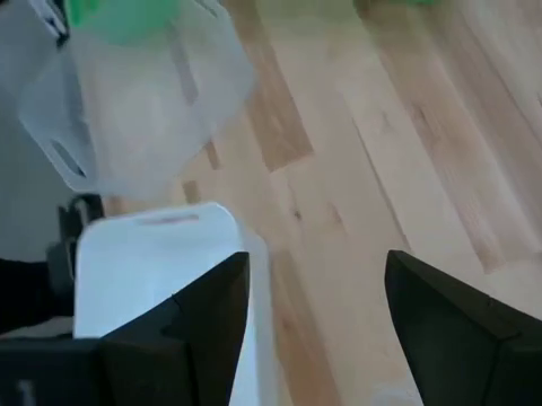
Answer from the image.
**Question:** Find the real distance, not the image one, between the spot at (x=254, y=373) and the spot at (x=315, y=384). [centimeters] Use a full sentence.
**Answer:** Measured point to point, the spot at (x=254, y=373) and the spot at (x=315, y=384) are 5.3 cm apart.

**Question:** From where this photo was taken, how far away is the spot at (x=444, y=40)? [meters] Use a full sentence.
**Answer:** Seen from the camera, the spot at (x=444, y=40) lies at a depth of 0.318 m.

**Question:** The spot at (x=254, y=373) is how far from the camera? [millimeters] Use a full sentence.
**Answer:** In camera coordinates, the spot at (x=254, y=373) has a depth of 312 mm.

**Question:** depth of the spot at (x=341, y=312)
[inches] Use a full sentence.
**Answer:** The distance between the lens and the spot at (x=341, y=312) is 11.8 in.

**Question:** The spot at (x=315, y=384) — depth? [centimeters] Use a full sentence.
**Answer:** The camera is separated from the spot at (x=315, y=384) by 29.5 cm.

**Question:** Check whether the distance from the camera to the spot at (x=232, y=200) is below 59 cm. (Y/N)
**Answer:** Y

